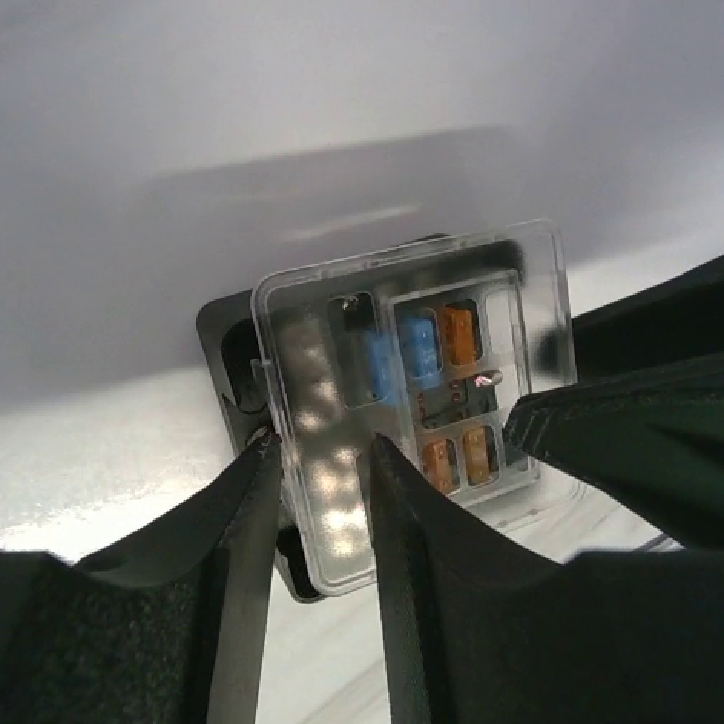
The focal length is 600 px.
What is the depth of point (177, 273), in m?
0.163
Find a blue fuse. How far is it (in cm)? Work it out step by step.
Location: (419, 338)
Endpoints: (416, 317), (426, 388)
Size in the image = √((426 - 416)² + (388 - 317)²) = 72 px
Actual size ≈ 1.9 cm
Depth = focal length · actual size / size in the image = 600 · 1.9 / 72 = 15.8 cm
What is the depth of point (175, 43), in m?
0.147
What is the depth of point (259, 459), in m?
0.124
